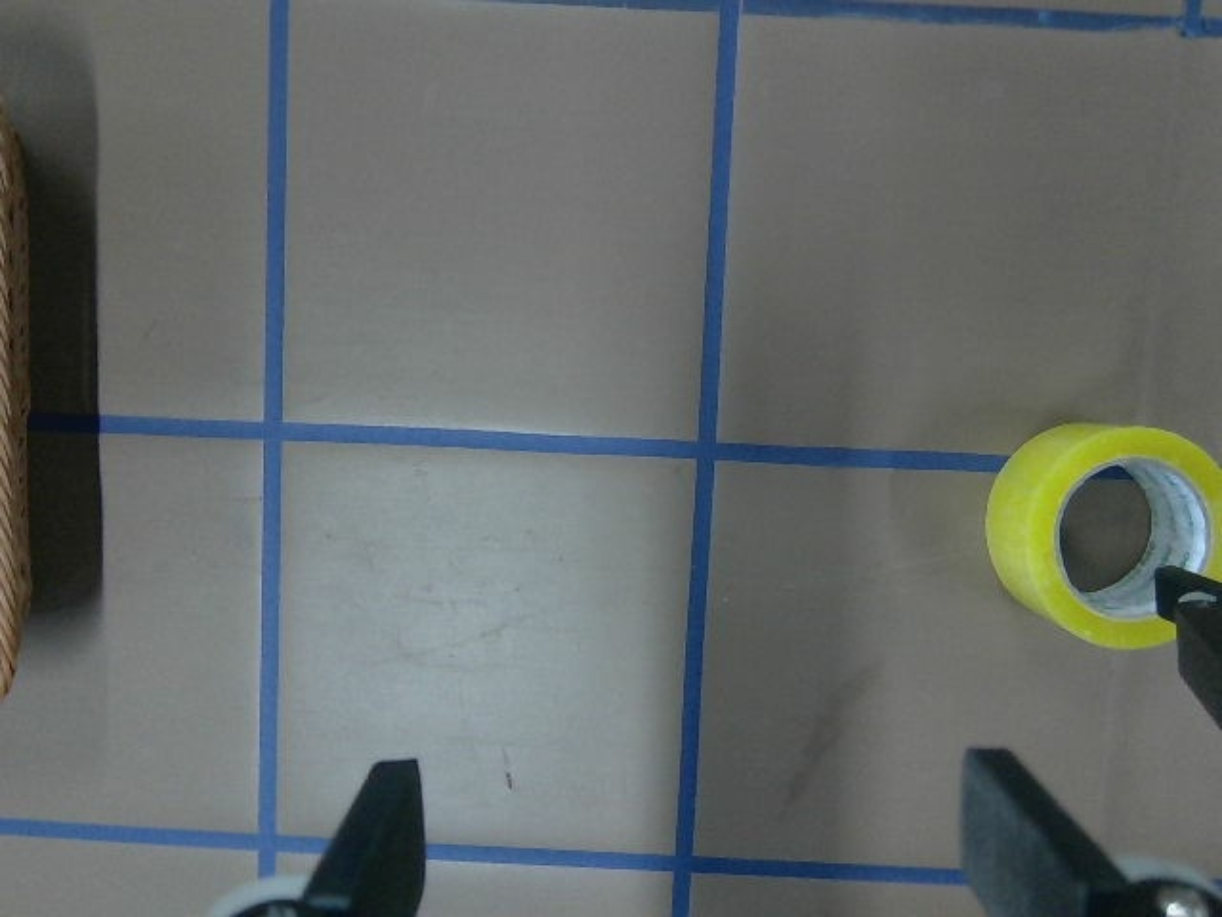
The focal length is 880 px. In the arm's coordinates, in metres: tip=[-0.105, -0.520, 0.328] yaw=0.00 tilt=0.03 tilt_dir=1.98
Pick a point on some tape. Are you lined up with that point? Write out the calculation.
Tape: at (1177, 478)
Going straight down, the gripper lands at: (646, 517)
Error right in the image ≈ 0.265 m
Error up in the image ≈ 0.023 m
Image right, in the arm's axes = (cos(yaw), sin(yaw)) = (cos(0.00), sin(0.00)) = (1.000, 0.000)
Image up, in the arm's axes = (-sin(yaw), cos(yaw)) = (0.000, 1.000)
Move = error right × image right + error up × image up = 0.265 × (1.000, 0.000) + 0.023 × (0.000, 1.000) = (0.265, 0.023) m
Target = tip + move = (-0.105, -0.520) + (0.265, 0.023) = (0.160, -0.497) m
Length of the move = √(0.265² + 0.023²) = 0.266 m
Lined up (within 0.02 m)? 0.266 ≥ 0.02, so no
